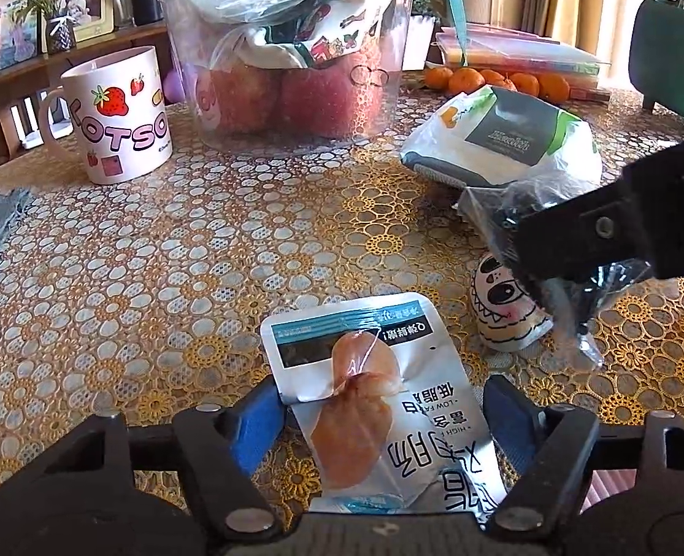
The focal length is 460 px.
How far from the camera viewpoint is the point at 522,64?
0.431 meters

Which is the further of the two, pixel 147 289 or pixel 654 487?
pixel 147 289

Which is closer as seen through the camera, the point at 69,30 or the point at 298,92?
the point at 298,92

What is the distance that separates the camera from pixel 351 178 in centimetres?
30.4

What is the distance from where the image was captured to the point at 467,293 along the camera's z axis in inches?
8.25

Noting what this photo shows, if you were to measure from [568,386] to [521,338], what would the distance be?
0.029 meters

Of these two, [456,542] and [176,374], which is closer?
[456,542]

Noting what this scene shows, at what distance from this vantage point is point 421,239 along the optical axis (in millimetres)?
246

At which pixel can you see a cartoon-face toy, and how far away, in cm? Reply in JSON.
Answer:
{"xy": [504, 308], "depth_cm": 17.0}

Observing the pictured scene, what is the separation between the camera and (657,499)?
2.08 inches

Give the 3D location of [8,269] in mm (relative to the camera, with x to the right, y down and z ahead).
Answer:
(-226, -5, 249)

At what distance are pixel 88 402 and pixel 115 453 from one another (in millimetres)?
116

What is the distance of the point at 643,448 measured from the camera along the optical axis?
0.071m

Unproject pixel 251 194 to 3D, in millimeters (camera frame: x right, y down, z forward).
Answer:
(-60, -55, 295)

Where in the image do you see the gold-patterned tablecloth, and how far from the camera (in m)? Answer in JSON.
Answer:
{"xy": [207, 283], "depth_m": 0.226}

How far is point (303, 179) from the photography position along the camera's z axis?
0.307 meters

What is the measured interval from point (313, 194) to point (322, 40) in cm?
11.6

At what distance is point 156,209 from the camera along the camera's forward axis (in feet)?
0.951

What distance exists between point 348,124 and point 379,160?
0.150 ft
